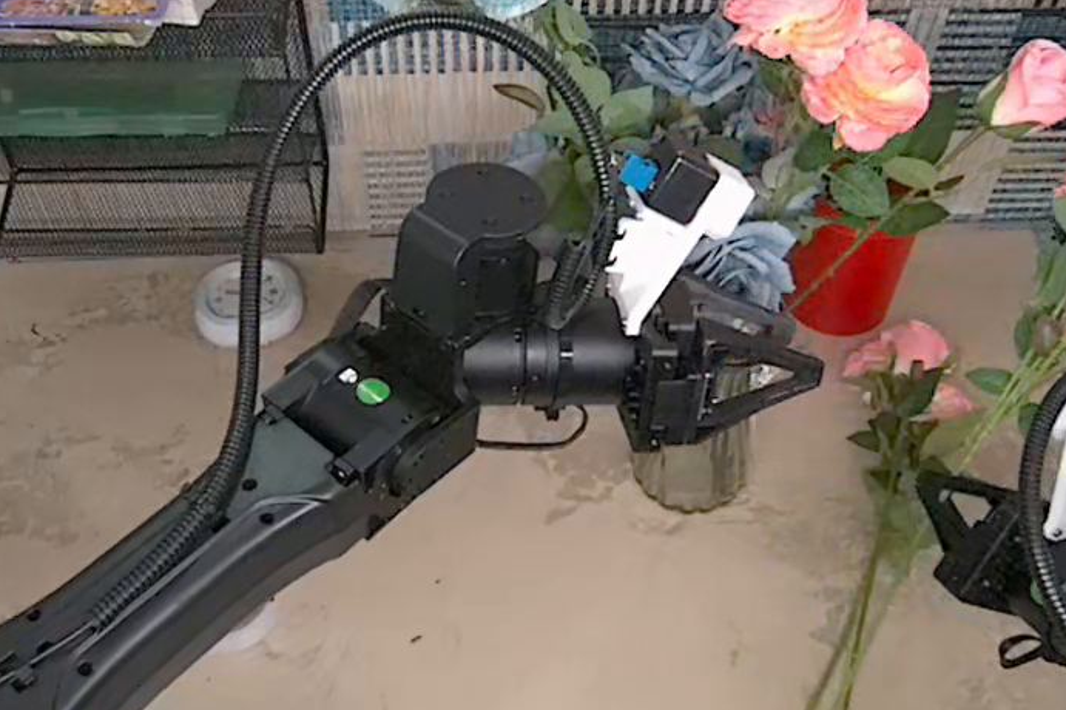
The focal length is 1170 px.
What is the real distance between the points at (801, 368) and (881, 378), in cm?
49.0
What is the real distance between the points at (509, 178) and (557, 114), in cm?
25.5
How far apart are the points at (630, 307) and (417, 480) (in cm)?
14.8
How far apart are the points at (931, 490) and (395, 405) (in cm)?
41.0
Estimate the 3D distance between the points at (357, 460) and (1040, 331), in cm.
45.9
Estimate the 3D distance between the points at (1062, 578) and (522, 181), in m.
0.385
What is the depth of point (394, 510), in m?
0.550
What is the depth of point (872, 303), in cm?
116.0
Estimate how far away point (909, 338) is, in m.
1.030
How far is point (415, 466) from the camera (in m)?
0.536
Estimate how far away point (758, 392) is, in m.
0.608
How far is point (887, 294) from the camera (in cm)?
114.6
